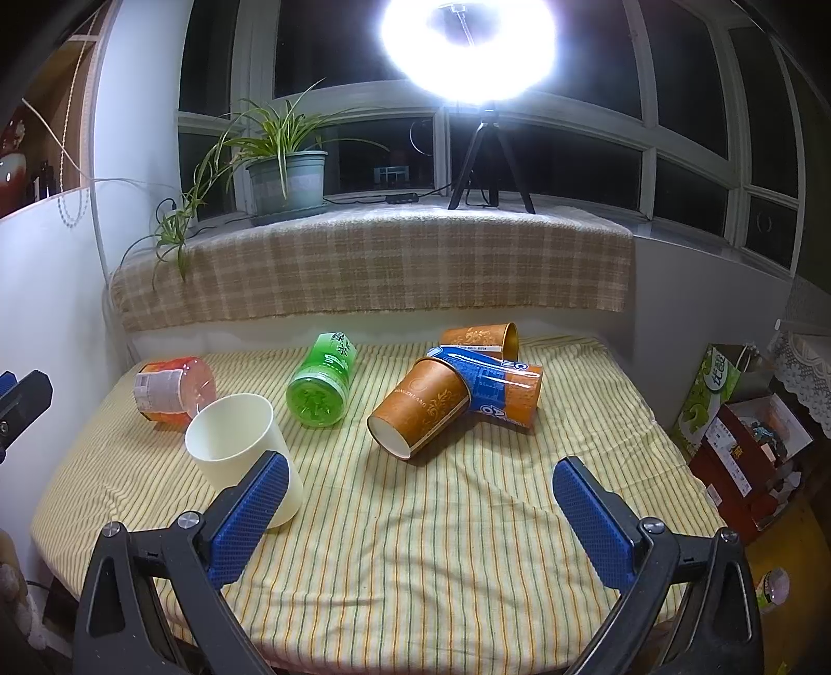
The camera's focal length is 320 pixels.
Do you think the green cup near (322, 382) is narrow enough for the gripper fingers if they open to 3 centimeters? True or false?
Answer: false
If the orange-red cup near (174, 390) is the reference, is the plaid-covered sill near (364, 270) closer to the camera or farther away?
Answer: farther
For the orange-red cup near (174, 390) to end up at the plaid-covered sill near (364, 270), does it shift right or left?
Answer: right
